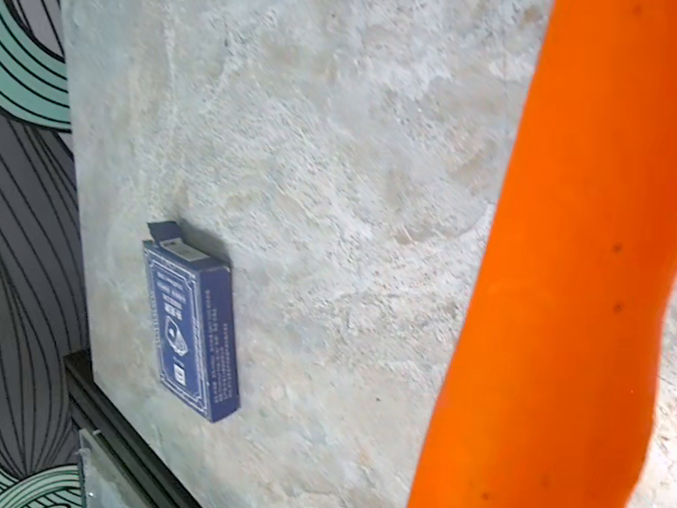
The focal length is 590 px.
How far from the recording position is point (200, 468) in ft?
1.427

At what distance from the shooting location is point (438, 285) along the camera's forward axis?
0.763ft

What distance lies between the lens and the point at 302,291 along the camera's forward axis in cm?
30.3

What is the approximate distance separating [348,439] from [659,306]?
0.252 metres

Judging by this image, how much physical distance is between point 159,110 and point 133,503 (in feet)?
1.133

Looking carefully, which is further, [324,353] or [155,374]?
[155,374]

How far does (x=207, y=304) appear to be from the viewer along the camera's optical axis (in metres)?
0.345

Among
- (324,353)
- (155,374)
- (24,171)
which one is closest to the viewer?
(324,353)

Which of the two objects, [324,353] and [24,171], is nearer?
[324,353]

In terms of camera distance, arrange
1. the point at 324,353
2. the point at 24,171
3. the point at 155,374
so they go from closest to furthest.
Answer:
the point at 324,353
the point at 155,374
the point at 24,171

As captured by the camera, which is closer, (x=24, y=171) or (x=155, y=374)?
(x=155, y=374)

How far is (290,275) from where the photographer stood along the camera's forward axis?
0.308 meters

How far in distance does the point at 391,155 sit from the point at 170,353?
0.210 metres

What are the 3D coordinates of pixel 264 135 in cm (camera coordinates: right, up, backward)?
(-3.1, 5.0, -30.1)

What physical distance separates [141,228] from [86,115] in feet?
0.271

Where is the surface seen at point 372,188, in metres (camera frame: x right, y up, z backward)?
(0.017, 0.024, -0.251)

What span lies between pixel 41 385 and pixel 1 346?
0.058 m

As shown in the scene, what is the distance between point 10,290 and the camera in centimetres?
54.6

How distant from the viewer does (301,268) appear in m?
0.299

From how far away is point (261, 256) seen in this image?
1.061ft

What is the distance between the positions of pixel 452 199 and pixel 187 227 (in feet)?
0.662

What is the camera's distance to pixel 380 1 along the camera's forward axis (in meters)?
0.231

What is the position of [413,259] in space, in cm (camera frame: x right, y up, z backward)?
(3.2, -0.3, -24.0)
